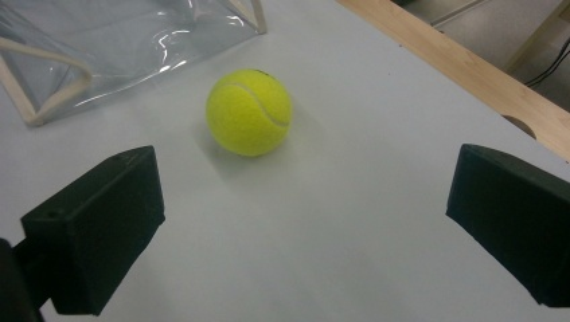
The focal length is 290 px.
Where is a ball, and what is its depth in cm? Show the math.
Position in the image: (249, 113)
Opposite edges: (249, 69), (249, 156)
Span in the image = 156 − 69 = 87 px
True span ≈ 6.5 cm
Distance = focal length × true span ÷ span in the image = 290 × 6.5 ÷ 87 = 21.7 cm
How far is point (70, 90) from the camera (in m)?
0.246
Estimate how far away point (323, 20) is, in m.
0.358
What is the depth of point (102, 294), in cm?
6.2
